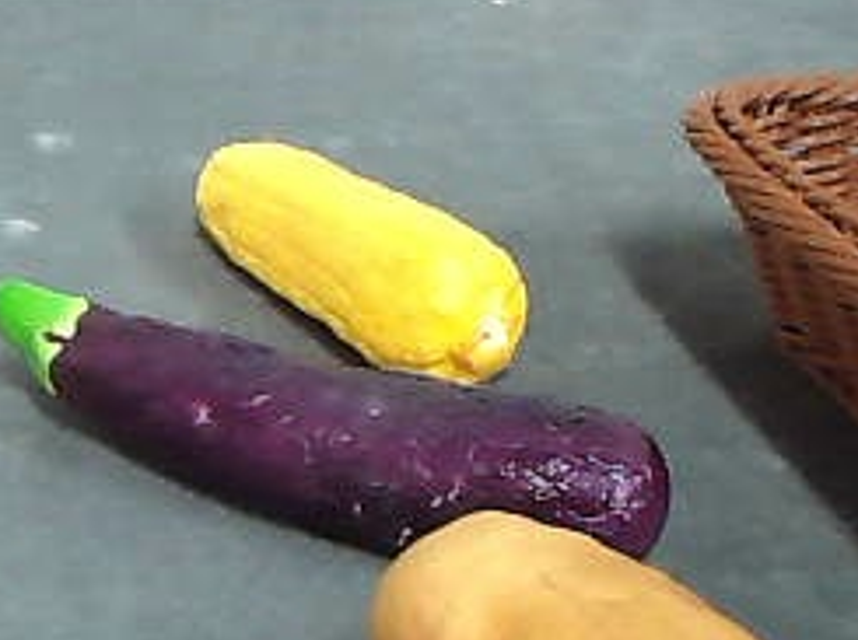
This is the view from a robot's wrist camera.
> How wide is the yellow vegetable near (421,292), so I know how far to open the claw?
~43 millimetres
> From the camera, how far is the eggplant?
~348 millimetres
